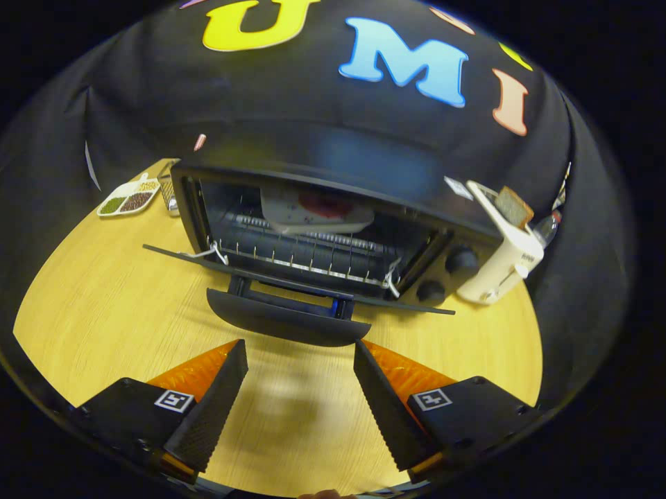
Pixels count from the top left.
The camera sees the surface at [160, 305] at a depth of 21.7 centimeters.
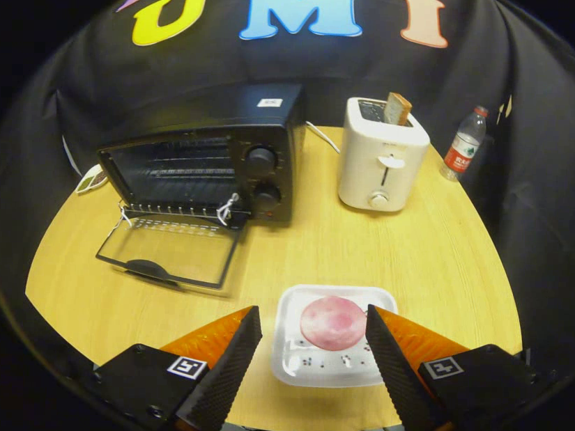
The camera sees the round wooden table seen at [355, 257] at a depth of 31.4 centimeters.
